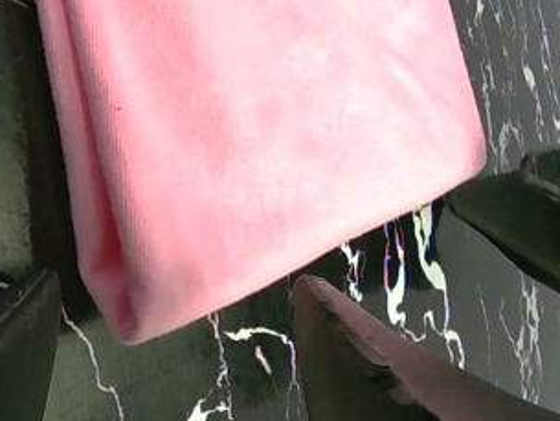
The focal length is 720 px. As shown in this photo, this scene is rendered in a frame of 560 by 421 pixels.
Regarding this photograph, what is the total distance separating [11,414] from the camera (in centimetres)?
10.9

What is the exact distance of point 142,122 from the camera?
0.154 meters

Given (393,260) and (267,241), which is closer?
(267,241)

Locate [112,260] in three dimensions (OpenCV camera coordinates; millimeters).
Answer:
(-36, 11, 152)

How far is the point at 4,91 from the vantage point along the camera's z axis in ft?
0.468

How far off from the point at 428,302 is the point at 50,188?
8.65 inches

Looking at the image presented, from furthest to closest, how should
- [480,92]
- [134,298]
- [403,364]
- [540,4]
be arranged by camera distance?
[540,4]
[480,92]
[134,298]
[403,364]

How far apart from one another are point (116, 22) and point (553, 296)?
0.453m

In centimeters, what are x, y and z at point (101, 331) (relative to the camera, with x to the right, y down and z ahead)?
(-4.1, 2.8, 16.3)

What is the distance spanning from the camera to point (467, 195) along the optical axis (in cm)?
35.5

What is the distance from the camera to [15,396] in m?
0.111

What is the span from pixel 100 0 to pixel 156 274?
0.059 m

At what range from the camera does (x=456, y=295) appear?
1.191 ft

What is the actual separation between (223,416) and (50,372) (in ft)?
0.241

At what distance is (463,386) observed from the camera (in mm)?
90

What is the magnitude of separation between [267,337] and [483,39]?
0.268 m

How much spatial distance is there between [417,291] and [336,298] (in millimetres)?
200

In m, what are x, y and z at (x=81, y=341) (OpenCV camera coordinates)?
(-0.045, 0.029, 0.158)

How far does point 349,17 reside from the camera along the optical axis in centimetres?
23.0

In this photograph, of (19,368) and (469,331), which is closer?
(19,368)

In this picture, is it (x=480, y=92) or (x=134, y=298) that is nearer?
(x=134, y=298)

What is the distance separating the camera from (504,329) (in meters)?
0.427

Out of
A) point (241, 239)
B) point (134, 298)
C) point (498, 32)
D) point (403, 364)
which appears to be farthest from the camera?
point (498, 32)
